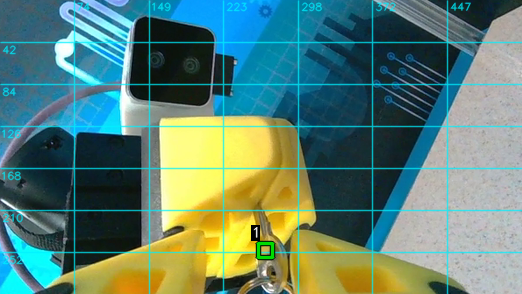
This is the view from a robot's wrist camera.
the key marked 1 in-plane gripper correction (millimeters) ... right: 5, down: 4
